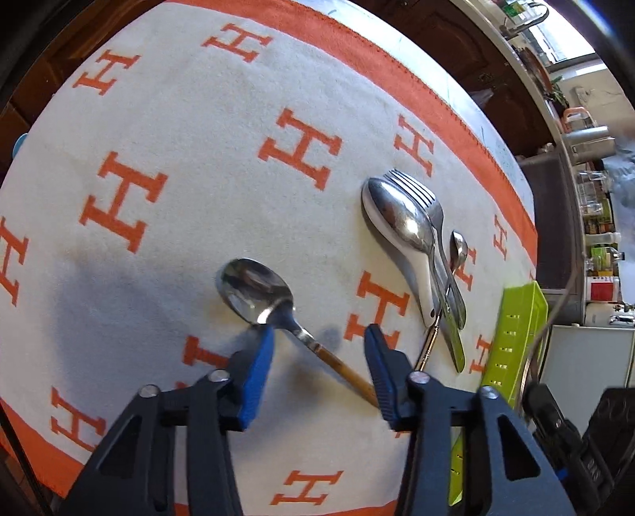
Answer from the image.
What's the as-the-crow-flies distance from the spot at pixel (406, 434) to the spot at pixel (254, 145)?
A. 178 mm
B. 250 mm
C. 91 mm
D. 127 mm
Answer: B
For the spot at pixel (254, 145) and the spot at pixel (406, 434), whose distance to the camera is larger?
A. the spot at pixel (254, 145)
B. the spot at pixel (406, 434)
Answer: B
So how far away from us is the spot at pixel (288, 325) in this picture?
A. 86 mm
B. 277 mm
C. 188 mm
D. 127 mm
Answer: D
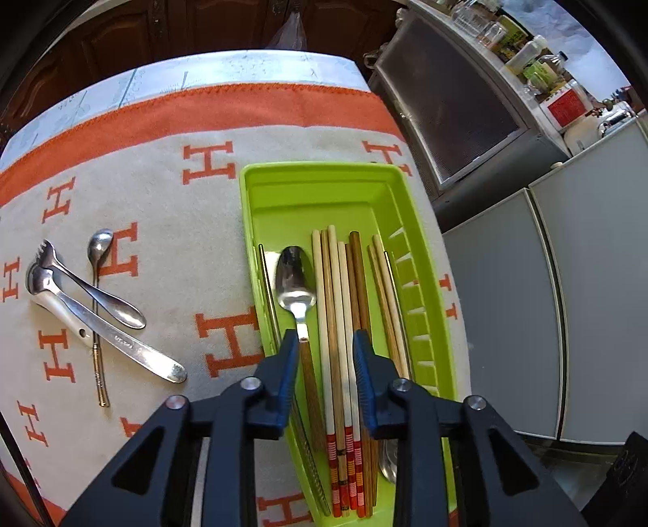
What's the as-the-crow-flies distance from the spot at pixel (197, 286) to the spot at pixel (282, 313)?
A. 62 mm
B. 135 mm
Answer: A
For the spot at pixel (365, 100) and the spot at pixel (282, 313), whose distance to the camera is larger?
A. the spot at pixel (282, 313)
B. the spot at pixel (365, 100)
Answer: B
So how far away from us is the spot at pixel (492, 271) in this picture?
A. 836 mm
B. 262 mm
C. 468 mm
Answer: C
